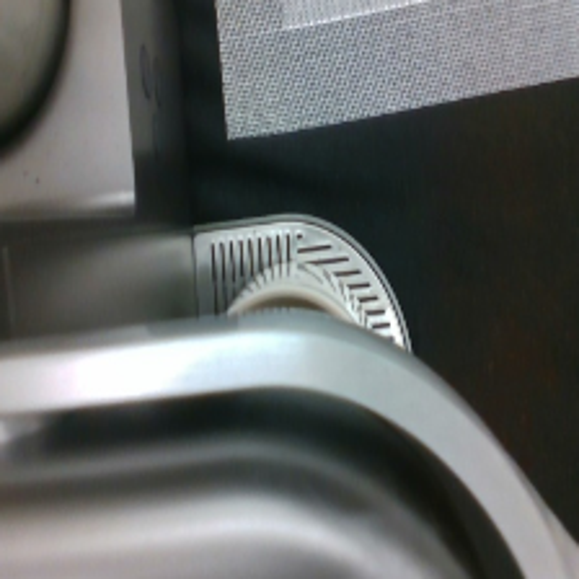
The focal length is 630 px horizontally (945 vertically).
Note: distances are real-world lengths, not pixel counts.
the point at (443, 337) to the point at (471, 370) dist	2.3 centimetres
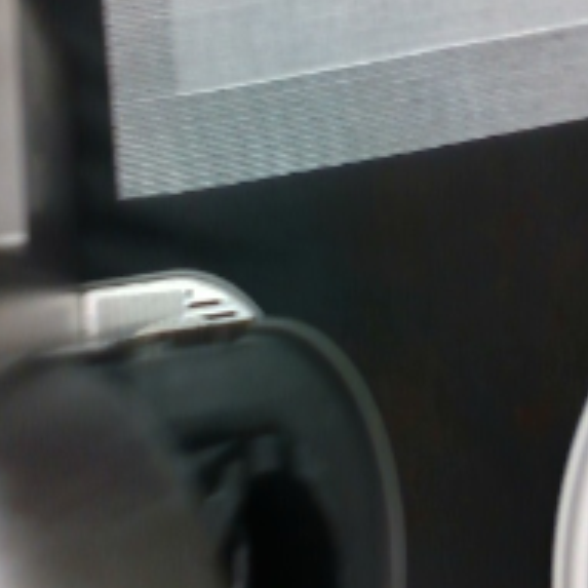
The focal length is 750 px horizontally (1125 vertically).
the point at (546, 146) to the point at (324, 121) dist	14.5 centimetres
